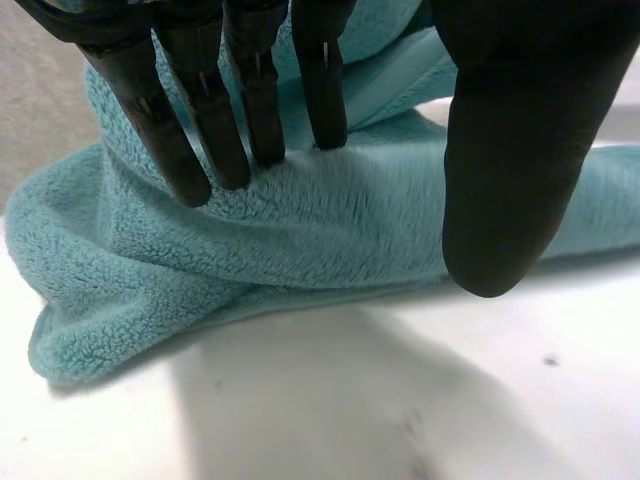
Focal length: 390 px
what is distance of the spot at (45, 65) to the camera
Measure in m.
0.57 m
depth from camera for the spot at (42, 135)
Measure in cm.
59 cm
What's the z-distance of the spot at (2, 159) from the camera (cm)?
58 cm
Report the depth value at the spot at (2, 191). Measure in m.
0.59 m
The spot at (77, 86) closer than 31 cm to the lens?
No
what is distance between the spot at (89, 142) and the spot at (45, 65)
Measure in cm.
12 cm
